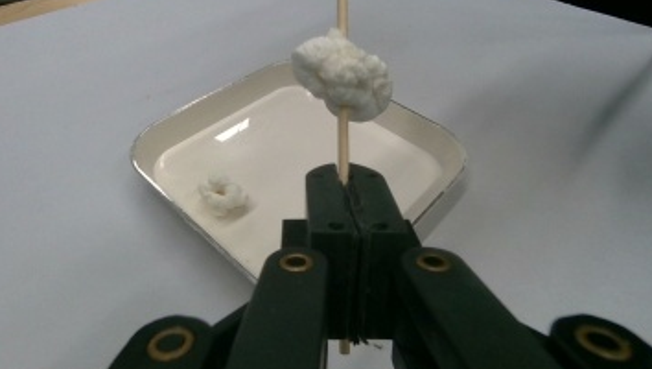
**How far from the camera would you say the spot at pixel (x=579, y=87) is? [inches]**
Somewhere near 13 inches.

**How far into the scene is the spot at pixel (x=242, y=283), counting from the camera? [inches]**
Approximately 7 inches.

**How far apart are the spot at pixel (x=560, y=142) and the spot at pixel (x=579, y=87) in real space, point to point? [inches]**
3 inches

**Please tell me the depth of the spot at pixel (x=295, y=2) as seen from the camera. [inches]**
Somewhere near 16 inches.

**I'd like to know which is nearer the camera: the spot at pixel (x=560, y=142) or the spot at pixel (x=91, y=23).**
The closer one is the spot at pixel (x=560, y=142).

